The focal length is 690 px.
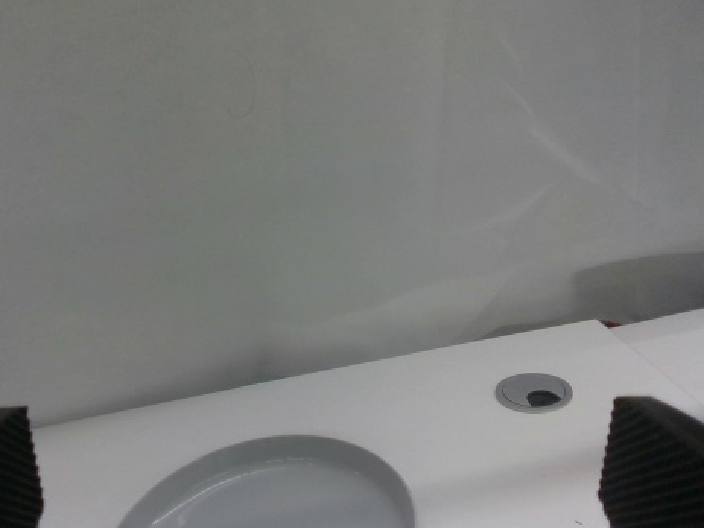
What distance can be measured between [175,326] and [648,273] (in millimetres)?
466

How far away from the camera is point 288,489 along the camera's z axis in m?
0.467

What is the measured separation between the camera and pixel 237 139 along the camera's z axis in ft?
1.852

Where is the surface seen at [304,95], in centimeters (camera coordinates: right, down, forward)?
(-3.9, -13.9, 56.7)

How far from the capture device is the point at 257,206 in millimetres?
587

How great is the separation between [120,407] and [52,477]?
4.17 inches

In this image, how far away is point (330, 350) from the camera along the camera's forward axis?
648 millimetres

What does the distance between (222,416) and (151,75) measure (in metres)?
0.285

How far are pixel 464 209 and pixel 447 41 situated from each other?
0.483ft

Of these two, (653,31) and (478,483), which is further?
(653,31)

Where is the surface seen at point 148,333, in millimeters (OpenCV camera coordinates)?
(-181, 62, 599)

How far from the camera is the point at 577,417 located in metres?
0.513

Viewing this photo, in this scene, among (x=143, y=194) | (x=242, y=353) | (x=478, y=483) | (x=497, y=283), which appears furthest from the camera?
(x=497, y=283)

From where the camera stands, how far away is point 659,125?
67.0 cm

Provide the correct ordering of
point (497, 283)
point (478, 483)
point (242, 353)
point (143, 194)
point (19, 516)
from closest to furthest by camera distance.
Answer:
1. point (19, 516)
2. point (478, 483)
3. point (143, 194)
4. point (242, 353)
5. point (497, 283)

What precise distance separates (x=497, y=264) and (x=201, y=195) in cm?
28.7

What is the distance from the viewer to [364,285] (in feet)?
2.088

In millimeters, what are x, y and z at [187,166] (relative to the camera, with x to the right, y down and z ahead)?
(-136, -81, 561)

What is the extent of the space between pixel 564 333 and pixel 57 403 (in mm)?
464

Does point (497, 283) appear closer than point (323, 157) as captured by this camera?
No

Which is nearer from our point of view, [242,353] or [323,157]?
[323,157]

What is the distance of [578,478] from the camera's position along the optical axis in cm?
44.9

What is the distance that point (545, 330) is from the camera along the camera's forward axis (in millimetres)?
658
